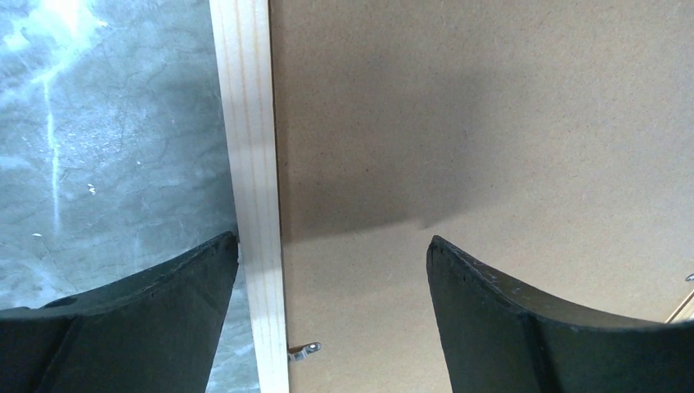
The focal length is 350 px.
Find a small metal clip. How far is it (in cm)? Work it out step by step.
Position in the image: (297, 354)
Endpoints: (288, 356), (321, 347)
Apparent span = sqrt((321 - 288)**2 + (356 - 347)**2) = 34 px
Actual span ~ 1.8 cm
Distance from the camera = focal length * actual span / apparent span = 350 * 1.8 / 34 = 18.5 cm
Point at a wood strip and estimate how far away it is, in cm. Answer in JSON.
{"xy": [239, 16], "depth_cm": 10.4}
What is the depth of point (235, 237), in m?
0.145
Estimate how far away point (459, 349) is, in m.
0.106
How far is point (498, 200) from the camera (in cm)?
16.5
